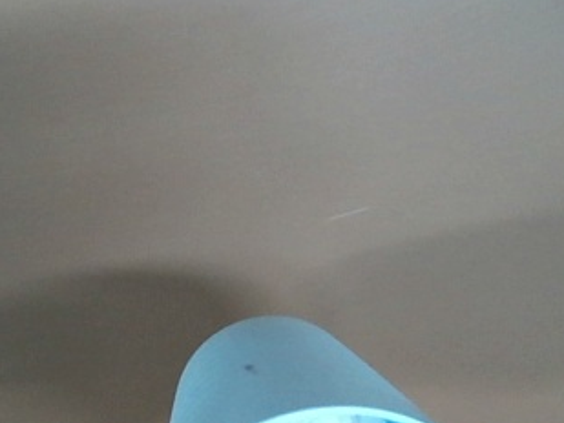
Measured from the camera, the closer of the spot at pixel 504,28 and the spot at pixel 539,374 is the spot at pixel 504,28.
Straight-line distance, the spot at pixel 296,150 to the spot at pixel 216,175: 2.9 cm.
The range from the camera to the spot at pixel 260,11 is 23.4 cm.
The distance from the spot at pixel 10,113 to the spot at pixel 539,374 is 22.6 cm.
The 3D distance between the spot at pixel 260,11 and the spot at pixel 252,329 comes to 10.3 cm.
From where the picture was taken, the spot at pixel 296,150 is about 25.0 cm away.
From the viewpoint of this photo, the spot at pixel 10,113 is 23.4 cm away.
